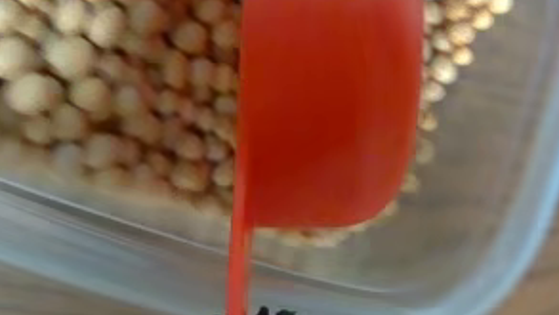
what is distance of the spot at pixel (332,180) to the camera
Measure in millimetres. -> 100
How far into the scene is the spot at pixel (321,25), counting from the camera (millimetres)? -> 95
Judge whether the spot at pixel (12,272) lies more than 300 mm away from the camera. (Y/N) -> N
